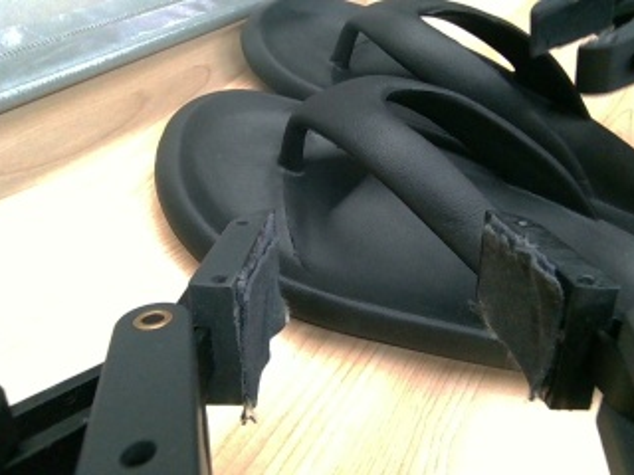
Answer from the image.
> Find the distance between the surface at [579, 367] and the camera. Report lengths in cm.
I'd estimate 7.4 centimetres.
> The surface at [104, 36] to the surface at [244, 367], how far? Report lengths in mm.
It comes to 221 millimetres.
